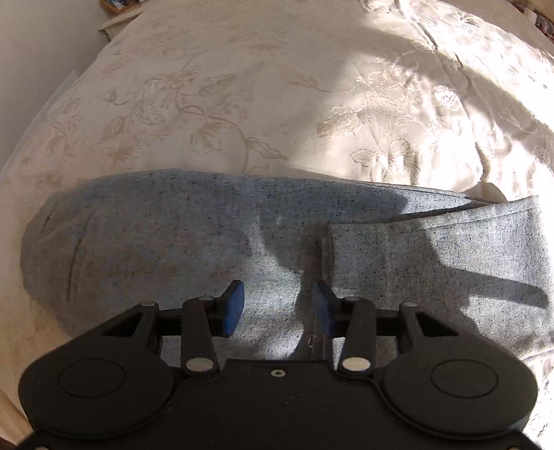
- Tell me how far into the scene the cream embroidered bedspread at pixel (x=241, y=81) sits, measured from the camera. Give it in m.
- The cream embroidered bedspread at pixel (x=241, y=81) sits about 0.338 metres away.
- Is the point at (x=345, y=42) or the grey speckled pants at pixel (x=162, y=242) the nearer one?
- The grey speckled pants at pixel (x=162, y=242) is closer.
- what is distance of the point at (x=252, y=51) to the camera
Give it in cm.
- 37.9 centimetres from the camera.
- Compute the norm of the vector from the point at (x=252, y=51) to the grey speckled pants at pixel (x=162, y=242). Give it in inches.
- They're about 13.9 inches apart.
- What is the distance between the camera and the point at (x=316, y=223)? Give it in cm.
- Somewhere near 23.2 centimetres.
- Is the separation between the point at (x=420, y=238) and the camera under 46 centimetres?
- yep
